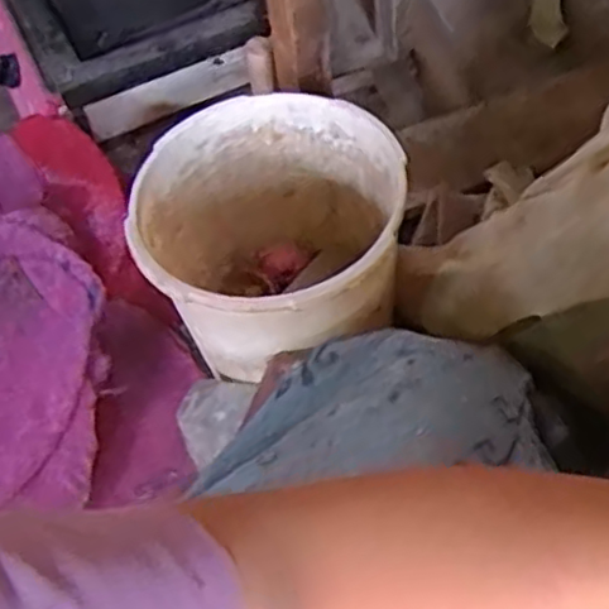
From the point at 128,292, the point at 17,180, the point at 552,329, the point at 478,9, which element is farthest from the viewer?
the point at 478,9

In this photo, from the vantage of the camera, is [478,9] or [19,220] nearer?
[19,220]

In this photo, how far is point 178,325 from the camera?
930 mm

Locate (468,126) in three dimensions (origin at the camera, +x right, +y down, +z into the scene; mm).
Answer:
(205, -223, 1016)

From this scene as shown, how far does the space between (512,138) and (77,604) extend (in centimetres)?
88.6

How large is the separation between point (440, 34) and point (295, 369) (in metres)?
0.812

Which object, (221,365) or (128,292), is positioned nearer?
(221,365)

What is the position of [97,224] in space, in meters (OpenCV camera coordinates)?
(-0.234, -0.092, 0.941)

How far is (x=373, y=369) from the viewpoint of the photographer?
1.974ft

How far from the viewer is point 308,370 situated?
0.635 m

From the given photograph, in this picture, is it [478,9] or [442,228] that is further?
[478,9]

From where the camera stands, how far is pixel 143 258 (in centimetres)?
64.5

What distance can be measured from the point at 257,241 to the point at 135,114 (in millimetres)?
279

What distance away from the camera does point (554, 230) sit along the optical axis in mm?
660

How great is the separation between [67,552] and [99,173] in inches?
30.29

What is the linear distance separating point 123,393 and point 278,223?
23.7 cm

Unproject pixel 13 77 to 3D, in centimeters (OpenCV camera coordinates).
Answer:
(-38.1, -29.7, 107.7)

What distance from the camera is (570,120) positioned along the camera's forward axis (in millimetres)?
1016

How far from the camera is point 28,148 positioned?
3.497 feet

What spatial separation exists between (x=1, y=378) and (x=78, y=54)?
1.270 ft

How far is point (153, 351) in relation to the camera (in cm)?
90.1

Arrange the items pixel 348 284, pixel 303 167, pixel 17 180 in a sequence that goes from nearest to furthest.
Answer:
pixel 348 284
pixel 303 167
pixel 17 180

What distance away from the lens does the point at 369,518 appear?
0.939 ft
